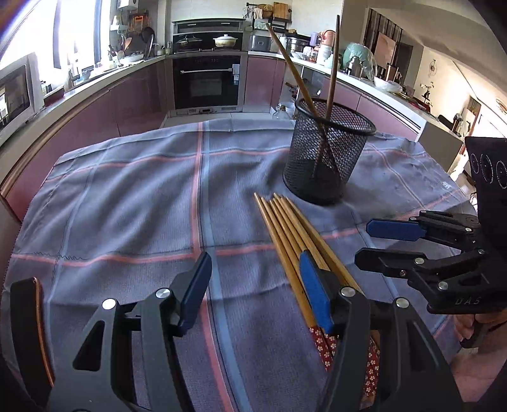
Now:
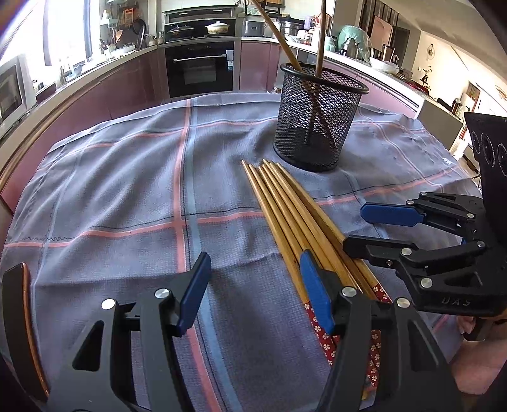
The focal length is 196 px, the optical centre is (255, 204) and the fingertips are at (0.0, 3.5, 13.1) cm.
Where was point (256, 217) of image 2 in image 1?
[268, 250]
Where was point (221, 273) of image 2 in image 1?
[238, 300]
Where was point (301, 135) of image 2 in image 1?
[309, 168]
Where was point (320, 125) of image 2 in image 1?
[328, 159]
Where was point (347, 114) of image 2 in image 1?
[354, 151]
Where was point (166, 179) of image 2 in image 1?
[183, 209]
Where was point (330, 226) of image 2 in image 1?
[333, 258]
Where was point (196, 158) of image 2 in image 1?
[211, 189]
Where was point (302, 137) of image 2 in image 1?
[311, 170]
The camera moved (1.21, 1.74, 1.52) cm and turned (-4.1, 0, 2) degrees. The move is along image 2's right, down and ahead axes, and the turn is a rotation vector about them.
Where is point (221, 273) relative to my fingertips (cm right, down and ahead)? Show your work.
In image 1: (238, 300)
Lens distortion: small
Without the rotation = (238, 300) rotated by (4.1, 0, -2) degrees = (242, 284)
Shift in x = 242 - 221 = 21 px
Pixels from centre = 242 - 255 = -13 px
Depth = (focal length * move right - pixels from centre * move ahead) / shift = (196 * 1.21 - (-13) * 1.52) / 21 = (237.16 - (-19.76)) / 21 = 256.92 / 21 = 12.2 cm
Right of the camera ≈ -2.2 cm
Down from the camera ≈ 4.5 cm
Offset = (right, down, depth) - fingertips = (-2.2, 4.5, 12.2) - (0.0, 3.5, 13.1) = (-2.2, 1.0, -0.9) cm
Is that point where the fingertips would close? maybe
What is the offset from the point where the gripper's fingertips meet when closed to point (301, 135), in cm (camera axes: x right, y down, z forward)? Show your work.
In image 1: (309, 168)
Lens distortion: too large to triangulate
Depth by eye ≈ 17.4 cm
Right of the camera ≈ 4.4 cm
Down from the camera ≈ -6.6 cm
Offset = (right, down, depth) - fingertips = (4.4, -6.6, 17.4) - (0.0, 3.5, 13.1) = (4.4, -10.1, 4.3) cm
Is that point where the fingertips would close? no
